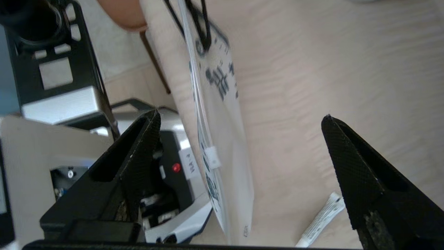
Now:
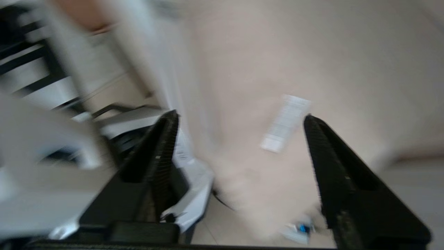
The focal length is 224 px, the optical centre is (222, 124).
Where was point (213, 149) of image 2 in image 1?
[245, 235]
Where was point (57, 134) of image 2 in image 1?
[82, 159]
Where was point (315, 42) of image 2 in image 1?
[379, 140]
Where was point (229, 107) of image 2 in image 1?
[271, 192]
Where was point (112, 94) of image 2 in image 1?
[134, 82]
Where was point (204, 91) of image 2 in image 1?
[248, 168]
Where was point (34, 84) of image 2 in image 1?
[66, 84]
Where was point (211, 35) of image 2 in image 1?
[268, 105]
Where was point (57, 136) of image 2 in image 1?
[81, 160]
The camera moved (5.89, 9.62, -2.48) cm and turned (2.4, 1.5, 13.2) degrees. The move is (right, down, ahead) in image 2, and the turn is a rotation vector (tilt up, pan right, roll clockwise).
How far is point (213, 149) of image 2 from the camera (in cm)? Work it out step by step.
In image 1: (245, 235)
Lens distortion: small
With the camera's turn undone = (245, 235) rotated by (-2.4, -1.5, -13.2) degrees = (266, 239)
Shift in y = 239 − 149 = 90 px
Pixels from centre = 239 − 124 = 115 px
Depth = (focal length × move down − pixels from centre × move ahead) ÷ shift = (224 × 9.62 − 115 × (-2.48)) ÷ 90 = (2154.88 − (-285.2)) ÷ 90 = 2440.08 ÷ 90 = 27.1 cm
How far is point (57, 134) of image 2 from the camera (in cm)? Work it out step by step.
In image 1: (82, 159)
Lens distortion: small
With the camera's turn undone = (82, 159) rotated by (-2.4, -1.5, -13.2) degrees = (85, 202)
Shift in y = 202 − 134 = 68 px
Pixels from centre = 202 − 124 = 78 px
Depth = (focal length × move down − pixels from centre × move ahead) ÷ shift = (224 × 9.62 − 78 × (-2.48)) ÷ 68 = (2154.88 − (-193.44)) ÷ 68 = 2348.32 ÷ 68 = 34.5 cm
